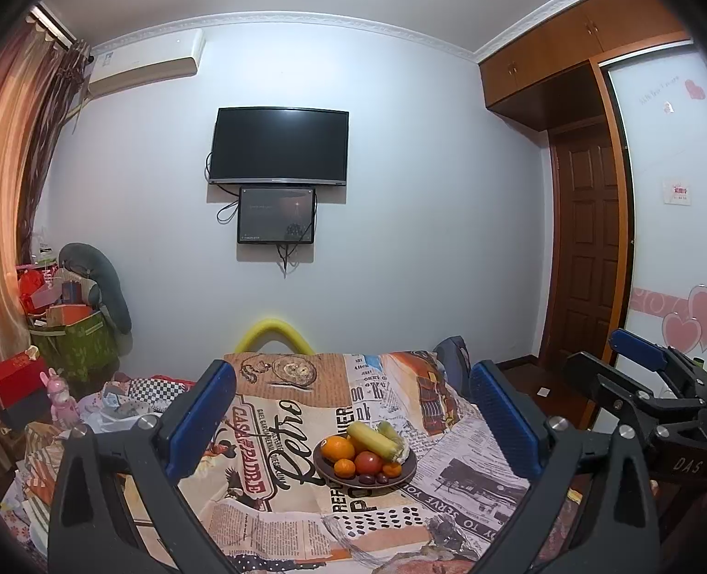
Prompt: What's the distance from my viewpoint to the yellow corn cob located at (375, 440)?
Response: About 44.1 cm.

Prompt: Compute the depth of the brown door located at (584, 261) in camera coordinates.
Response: About 155.5 cm.

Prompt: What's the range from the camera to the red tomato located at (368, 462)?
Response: About 42.0 cm.

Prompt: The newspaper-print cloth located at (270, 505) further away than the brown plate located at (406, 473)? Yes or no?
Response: No.

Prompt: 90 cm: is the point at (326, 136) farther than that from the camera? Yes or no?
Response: Yes.

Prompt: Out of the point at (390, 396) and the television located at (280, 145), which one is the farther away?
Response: The television located at (280, 145).

